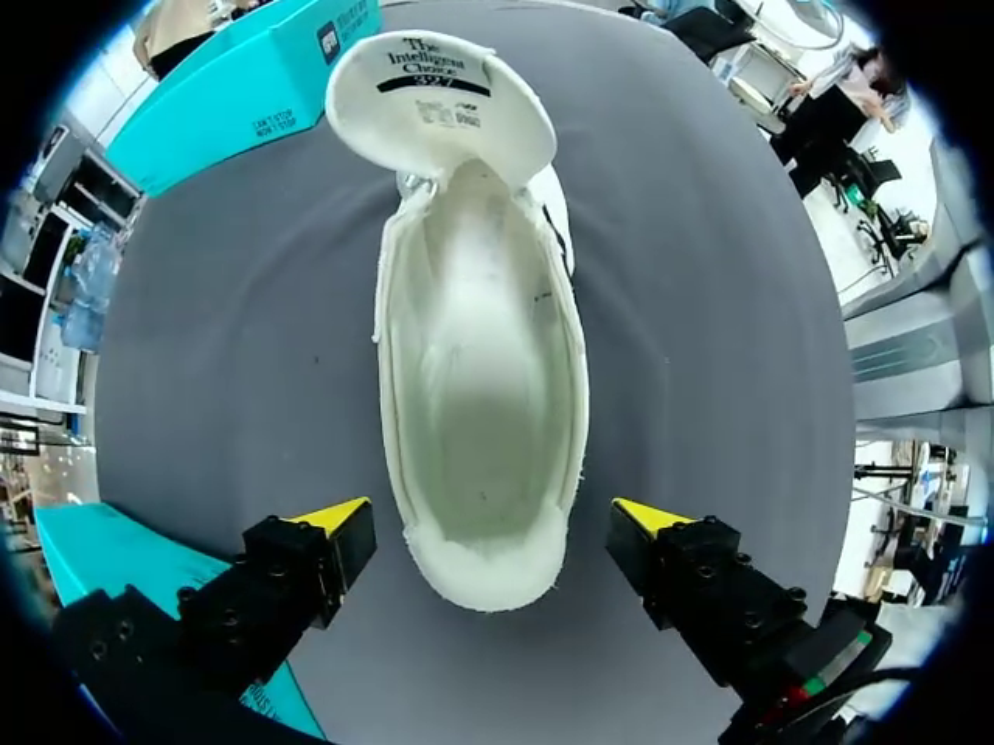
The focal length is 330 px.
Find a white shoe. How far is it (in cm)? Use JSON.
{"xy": [485, 395], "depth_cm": 19.0}
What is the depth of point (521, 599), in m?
0.076
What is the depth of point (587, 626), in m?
0.180
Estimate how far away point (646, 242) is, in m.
0.223
